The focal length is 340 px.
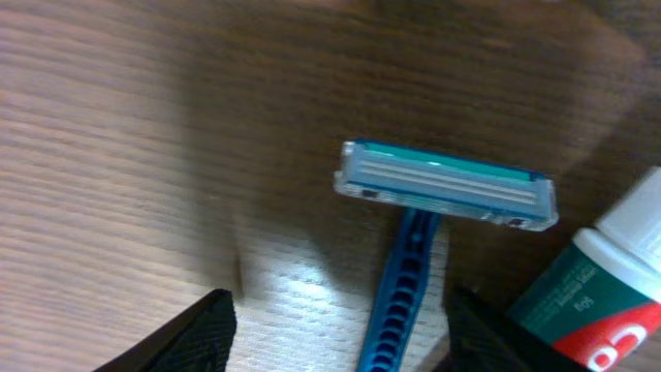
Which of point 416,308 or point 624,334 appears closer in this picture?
point 624,334

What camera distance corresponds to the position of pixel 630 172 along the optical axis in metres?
0.080

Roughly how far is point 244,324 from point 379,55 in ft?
0.288

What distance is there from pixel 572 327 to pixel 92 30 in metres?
0.128

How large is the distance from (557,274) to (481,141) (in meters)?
0.035

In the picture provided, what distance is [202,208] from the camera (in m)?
0.092

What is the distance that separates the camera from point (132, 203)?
9.3 centimetres

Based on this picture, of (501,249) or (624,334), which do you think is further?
(501,249)

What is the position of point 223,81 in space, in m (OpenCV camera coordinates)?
(-0.026, -0.025, 0.080)

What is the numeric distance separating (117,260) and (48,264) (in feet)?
0.077

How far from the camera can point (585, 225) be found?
85 millimetres

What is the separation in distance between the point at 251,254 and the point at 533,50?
0.086m

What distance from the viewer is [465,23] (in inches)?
2.81

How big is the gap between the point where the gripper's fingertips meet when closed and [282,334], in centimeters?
2.2

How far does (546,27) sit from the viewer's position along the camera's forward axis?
0.071m

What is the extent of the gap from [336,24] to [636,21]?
0.062m

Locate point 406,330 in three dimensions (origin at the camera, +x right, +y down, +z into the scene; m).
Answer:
(0.020, 0.040, 0.093)

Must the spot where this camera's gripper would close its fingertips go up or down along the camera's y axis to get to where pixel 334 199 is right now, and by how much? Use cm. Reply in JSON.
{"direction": "up", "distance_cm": 3.0}

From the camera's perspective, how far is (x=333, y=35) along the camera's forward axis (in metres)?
0.074

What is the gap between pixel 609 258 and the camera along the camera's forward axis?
0.221 feet

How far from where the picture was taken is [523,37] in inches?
2.81

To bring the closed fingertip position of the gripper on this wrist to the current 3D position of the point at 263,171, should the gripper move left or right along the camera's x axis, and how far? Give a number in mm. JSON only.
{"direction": "left", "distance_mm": 17}

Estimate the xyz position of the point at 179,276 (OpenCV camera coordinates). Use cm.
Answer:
(-4.6, 2.7, 10.1)

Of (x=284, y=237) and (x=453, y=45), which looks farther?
(x=284, y=237)

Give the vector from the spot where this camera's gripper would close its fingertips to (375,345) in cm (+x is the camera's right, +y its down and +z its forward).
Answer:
(1.3, 1.2, 0.2)
